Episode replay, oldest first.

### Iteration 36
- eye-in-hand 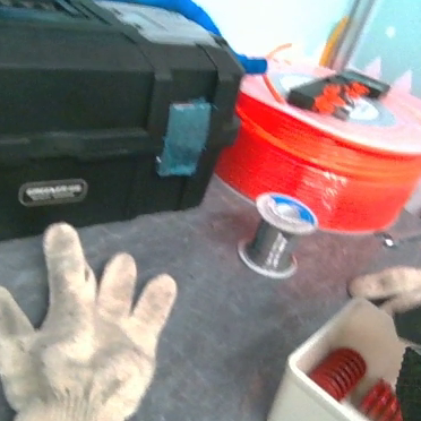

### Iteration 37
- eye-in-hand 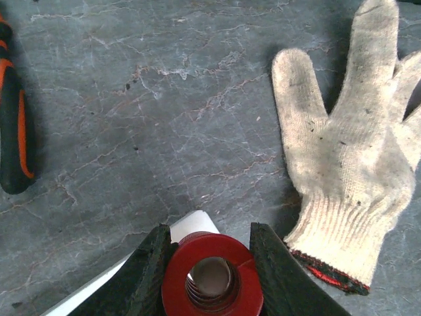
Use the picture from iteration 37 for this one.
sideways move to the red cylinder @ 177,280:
Left: 0.012 m
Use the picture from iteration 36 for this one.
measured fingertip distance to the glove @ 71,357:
0.222 m
